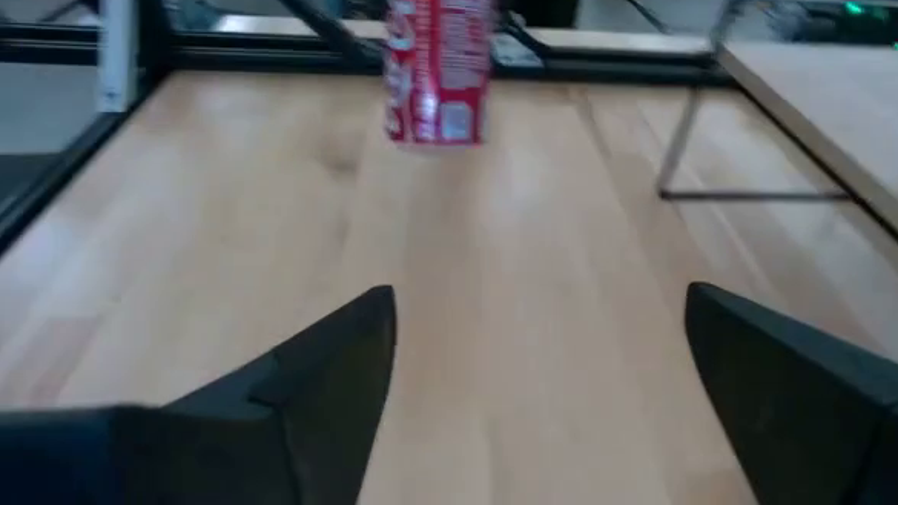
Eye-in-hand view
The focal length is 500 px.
<question>wrist view, how much up or down to line the jaws with the held can at [439, 45], in m?</question>
<answer>0.05 m up</answer>
<question>How far do the fingertips need to slide left or right to match up with the held can at [439, 45], in m?</question>
<answer>0.04 m to the left</answer>
<question>Tool tip moves 0.08 m along its heading. Still short of the held can at [439, 45] afterwards? (Y/N)</question>
<answer>Y</answer>
